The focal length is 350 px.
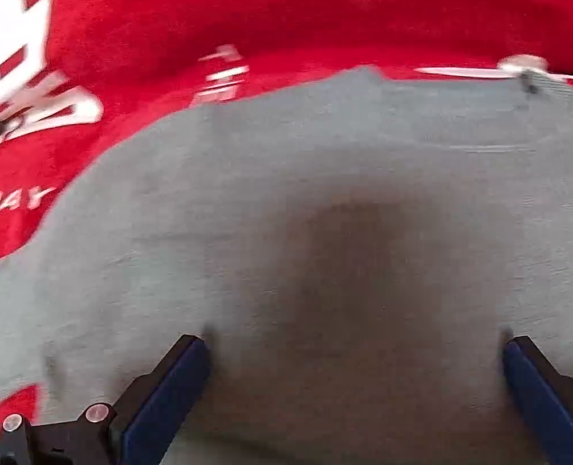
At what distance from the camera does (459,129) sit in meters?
0.169

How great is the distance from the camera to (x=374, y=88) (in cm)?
19.9

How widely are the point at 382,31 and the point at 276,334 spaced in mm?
217

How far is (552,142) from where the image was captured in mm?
148

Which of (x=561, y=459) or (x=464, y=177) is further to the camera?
(x=464, y=177)

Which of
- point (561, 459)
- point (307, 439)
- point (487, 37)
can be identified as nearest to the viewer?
point (561, 459)

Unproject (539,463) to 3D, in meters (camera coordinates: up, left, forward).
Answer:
(-0.075, -0.076, 0.072)

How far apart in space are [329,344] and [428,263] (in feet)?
0.161

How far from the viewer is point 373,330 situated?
4.59 inches

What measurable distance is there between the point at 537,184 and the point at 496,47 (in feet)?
0.458

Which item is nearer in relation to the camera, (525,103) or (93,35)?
(525,103)

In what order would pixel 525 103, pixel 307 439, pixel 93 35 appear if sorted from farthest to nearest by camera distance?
1. pixel 93 35
2. pixel 525 103
3. pixel 307 439

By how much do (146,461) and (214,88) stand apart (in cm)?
27.8

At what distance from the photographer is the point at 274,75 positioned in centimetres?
26.6

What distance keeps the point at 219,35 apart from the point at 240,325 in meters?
0.224

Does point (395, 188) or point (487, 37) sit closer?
point (395, 188)

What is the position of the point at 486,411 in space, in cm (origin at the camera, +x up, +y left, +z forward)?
(-5.8, -6.1, 8.9)

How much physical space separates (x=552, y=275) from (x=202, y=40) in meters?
0.283

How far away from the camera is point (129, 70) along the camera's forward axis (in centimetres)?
28.8

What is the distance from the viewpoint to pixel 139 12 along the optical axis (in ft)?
0.724

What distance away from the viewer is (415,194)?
148 mm

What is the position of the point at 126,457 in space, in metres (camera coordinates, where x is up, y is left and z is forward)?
(-0.050, 0.039, 0.062)

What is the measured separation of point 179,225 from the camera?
167 millimetres
